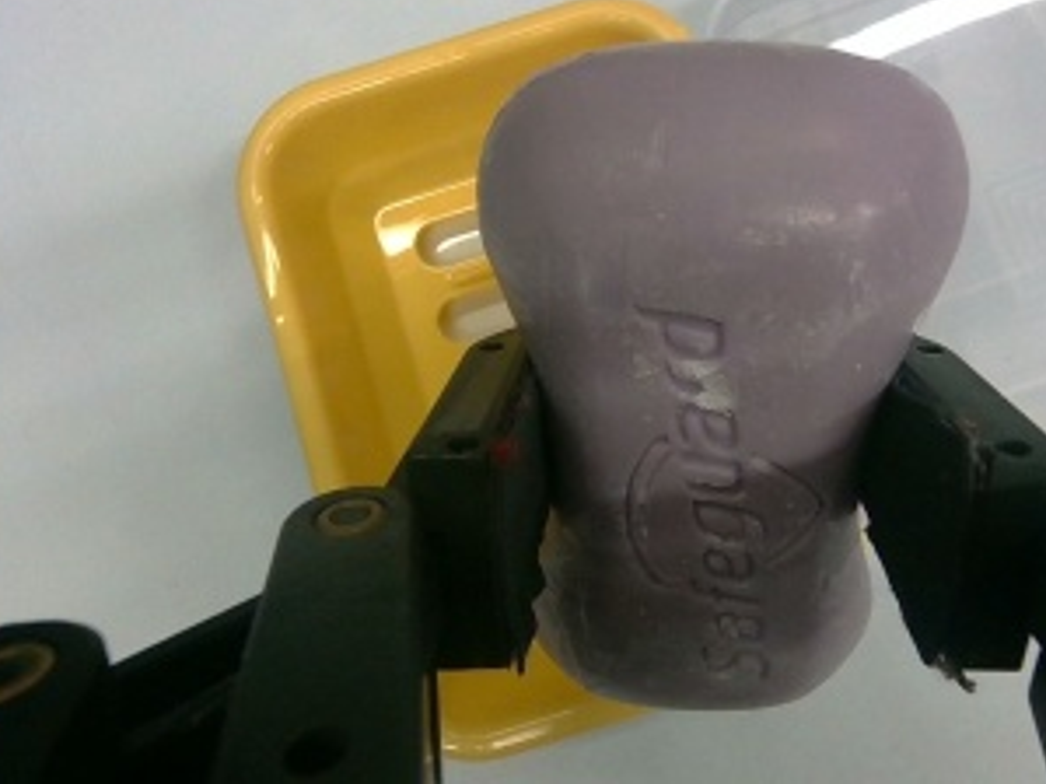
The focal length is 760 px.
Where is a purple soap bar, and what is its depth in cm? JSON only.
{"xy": [722, 180], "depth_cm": 7.2}
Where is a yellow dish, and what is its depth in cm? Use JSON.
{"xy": [362, 148], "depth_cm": 15.2}
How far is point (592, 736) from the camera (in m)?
0.168
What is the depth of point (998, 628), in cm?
7.6
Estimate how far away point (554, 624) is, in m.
0.095
